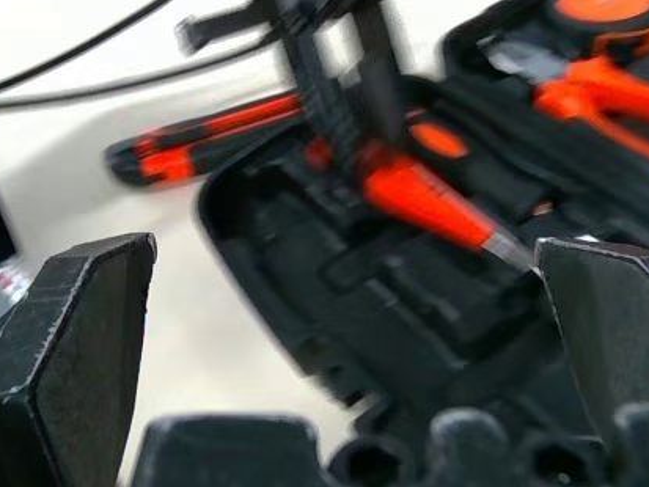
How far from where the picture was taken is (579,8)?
30.9cm

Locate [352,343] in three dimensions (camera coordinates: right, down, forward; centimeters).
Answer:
(1.0, 3.6, 23.0)

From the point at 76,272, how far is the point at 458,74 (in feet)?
0.860

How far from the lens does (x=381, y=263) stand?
247mm

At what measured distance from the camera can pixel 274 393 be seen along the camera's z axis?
0.231m

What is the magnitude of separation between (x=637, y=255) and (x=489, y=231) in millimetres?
158

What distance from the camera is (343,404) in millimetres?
205

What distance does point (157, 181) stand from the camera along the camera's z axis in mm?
315

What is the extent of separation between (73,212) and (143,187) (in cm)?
3.8

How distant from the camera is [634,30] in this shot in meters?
0.291

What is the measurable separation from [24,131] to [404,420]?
28.9cm

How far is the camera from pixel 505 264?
9.08 inches

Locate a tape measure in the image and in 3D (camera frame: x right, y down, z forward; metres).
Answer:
[613, 3], at (0.141, -0.117, 0.306)

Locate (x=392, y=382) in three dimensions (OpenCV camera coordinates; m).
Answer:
(0.023, 0.048, 0.216)

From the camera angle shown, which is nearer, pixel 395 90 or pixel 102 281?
pixel 102 281

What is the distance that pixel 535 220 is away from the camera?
0.240 m

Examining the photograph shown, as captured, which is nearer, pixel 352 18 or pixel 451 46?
pixel 352 18
